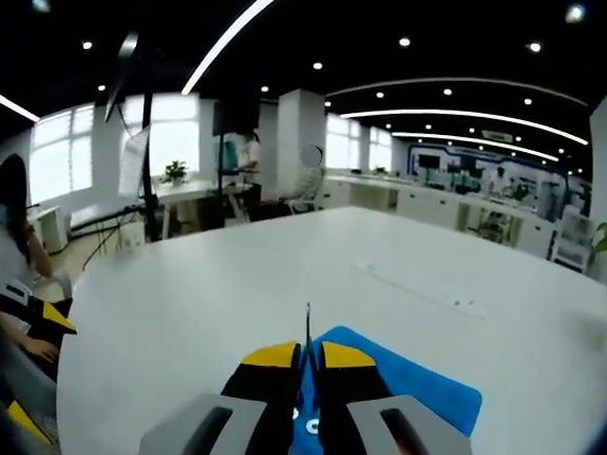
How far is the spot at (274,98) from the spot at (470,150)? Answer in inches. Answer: 201.4 inches or so.
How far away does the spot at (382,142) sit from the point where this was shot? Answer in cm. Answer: Approximately 562.6 centimeters.
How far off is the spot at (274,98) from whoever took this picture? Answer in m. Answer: About 4.448 meters from the camera.
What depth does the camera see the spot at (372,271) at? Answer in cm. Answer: 44.4 centimeters from the camera.
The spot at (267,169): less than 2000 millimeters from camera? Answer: no
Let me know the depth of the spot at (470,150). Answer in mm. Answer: The depth is 4497 millimeters.
